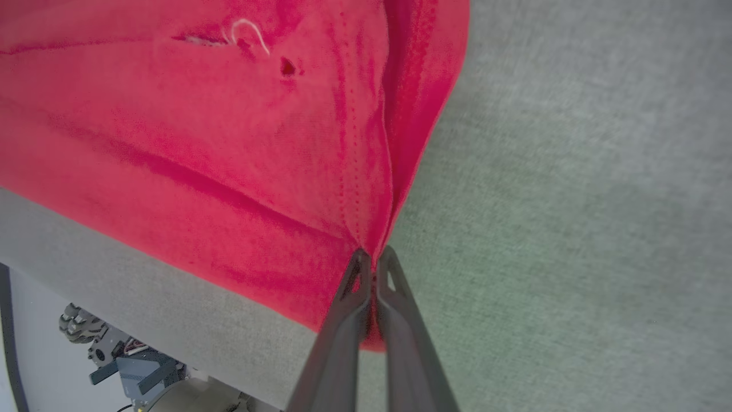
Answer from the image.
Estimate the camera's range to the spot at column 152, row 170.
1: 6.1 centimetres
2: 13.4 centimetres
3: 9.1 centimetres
2: 13.4 centimetres
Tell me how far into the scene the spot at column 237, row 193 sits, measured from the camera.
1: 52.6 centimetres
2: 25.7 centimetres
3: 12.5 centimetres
3: 12.5 centimetres
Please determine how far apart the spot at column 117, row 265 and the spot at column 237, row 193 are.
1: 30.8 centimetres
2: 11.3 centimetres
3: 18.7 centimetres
2: 11.3 centimetres
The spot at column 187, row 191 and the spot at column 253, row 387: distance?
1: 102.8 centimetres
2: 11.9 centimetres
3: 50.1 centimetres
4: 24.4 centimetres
2: 11.9 centimetres
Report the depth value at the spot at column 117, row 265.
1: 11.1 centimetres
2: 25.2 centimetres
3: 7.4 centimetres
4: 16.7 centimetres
4: 16.7 centimetres
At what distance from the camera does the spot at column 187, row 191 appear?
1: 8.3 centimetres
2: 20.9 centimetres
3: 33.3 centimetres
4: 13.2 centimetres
4: 13.2 centimetres
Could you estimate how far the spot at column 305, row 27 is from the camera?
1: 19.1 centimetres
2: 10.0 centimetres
2: 10.0 centimetres
